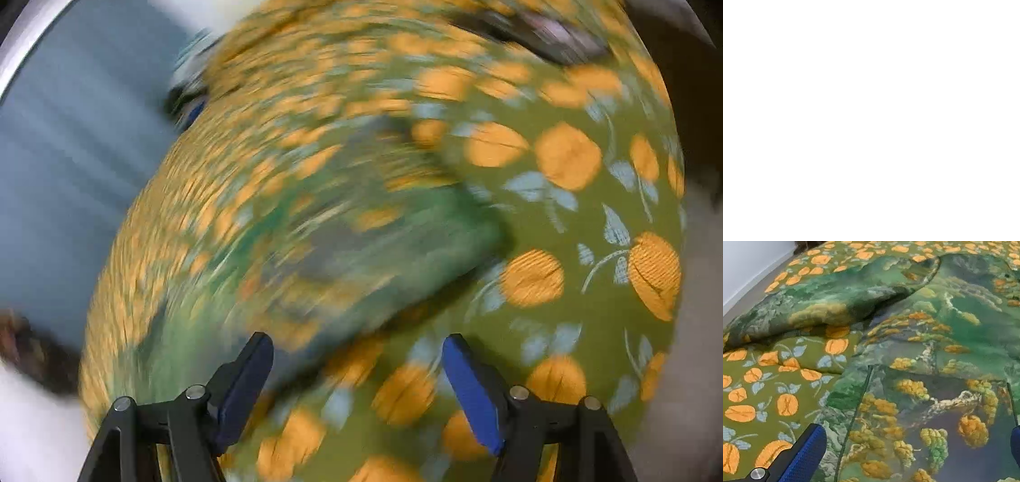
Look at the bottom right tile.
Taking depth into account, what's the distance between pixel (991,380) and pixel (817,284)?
35 cm.
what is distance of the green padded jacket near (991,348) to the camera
23 cm.
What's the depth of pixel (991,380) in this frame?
20 cm.
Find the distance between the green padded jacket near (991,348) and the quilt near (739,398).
32 cm.
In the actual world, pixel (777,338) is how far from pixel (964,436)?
30 cm.
